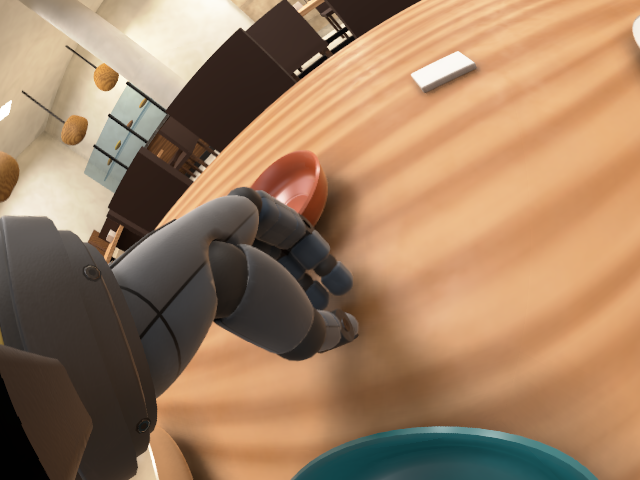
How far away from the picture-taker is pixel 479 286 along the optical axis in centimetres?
11.7

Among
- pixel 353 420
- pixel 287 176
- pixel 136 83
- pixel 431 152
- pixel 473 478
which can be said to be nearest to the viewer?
pixel 473 478

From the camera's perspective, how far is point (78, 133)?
246.3cm

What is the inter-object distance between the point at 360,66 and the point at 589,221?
0.346 metres

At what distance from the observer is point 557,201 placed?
0.338 ft

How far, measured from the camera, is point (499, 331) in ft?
0.329

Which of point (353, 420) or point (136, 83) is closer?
point (353, 420)

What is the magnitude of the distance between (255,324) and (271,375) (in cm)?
12.4

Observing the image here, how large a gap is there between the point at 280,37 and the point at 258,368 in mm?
2038

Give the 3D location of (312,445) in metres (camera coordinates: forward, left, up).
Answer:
(0.127, 0.004, -0.123)

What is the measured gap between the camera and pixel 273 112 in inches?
17.66

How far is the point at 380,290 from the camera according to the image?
0.154 metres

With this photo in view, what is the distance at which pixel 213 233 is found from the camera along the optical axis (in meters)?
0.074

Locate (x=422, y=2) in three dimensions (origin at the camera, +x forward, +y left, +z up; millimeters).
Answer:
(334, -191, 443)

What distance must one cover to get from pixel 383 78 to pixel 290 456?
36.6 centimetres

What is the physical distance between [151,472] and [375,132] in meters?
0.448

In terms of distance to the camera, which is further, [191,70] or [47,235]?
[191,70]

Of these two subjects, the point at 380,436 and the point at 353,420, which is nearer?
the point at 380,436

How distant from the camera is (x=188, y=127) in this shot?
2.950ft

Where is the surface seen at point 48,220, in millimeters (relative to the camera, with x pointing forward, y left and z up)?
(34, 54, 4)

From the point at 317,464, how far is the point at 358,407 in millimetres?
52

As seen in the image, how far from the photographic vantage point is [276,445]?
0.461ft

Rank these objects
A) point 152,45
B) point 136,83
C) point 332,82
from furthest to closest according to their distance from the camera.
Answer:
1. point 152,45
2. point 136,83
3. point 332,82
